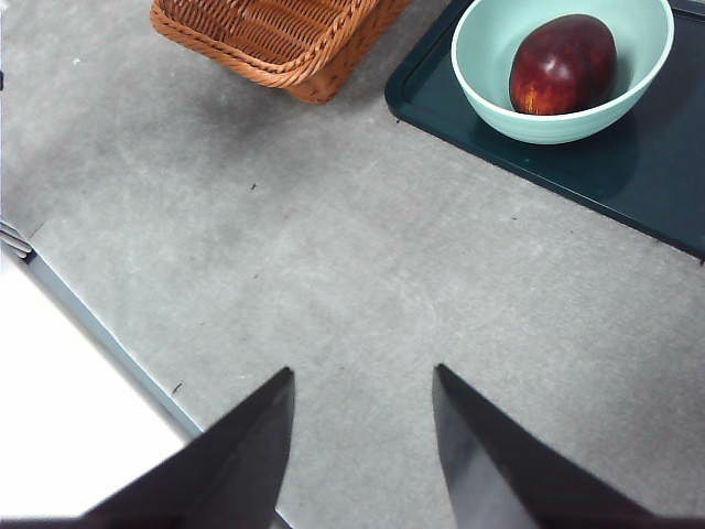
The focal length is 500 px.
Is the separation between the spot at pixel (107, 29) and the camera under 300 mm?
no
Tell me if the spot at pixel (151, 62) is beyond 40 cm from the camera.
yes
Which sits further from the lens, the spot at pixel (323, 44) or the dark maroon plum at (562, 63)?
the spot at pixel (323, 44)
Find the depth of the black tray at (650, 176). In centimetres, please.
about 29.8 cm
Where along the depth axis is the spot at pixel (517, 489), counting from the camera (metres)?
about 0.072 m
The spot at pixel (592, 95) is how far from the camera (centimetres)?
about 29.1 cm
